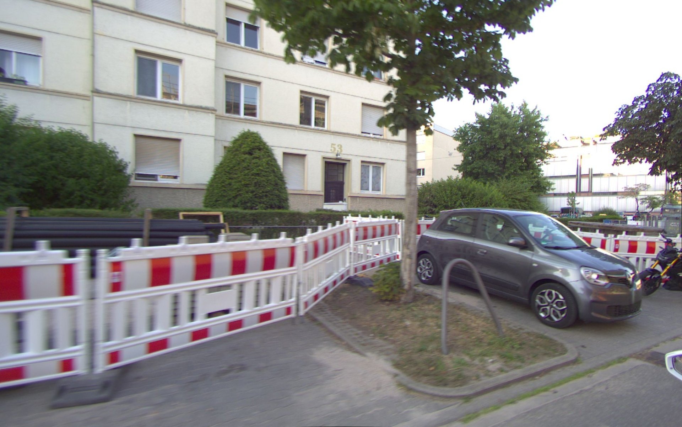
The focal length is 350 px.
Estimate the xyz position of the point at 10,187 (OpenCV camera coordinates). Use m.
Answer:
(-7.63, -0.63, 8.00)

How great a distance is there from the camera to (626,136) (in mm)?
14596

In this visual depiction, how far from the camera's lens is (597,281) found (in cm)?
455

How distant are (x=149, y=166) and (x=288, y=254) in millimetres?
11543

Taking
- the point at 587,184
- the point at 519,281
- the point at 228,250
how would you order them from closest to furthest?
the point at 228,250
the point at 519,281
the point at 587,184

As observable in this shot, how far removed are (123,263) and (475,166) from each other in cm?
3061

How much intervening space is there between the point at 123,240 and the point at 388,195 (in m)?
14.8

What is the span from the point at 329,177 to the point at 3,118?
12379 mm

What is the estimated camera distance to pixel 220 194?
34.2ft

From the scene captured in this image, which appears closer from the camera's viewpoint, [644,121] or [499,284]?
[499,284]

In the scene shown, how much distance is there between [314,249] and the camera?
496 centimetres

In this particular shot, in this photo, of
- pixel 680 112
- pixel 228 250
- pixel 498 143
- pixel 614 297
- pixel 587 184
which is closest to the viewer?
pixel 228 250

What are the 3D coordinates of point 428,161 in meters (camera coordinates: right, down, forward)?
(14.23, -8.82, 58.73)

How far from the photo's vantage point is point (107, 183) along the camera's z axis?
34.1 feet

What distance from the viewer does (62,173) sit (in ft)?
31.1

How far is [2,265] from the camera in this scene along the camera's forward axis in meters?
2.54

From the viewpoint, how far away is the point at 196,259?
3.42m

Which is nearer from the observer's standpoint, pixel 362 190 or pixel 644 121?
pixel 644 121

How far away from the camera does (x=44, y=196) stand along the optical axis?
32.3ft

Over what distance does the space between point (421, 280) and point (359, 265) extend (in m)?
1.31

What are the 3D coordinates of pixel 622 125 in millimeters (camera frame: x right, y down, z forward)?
(11414, -3570, 14326)

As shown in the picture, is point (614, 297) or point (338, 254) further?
point (338, 254)

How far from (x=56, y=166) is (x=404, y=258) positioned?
32.4 ft
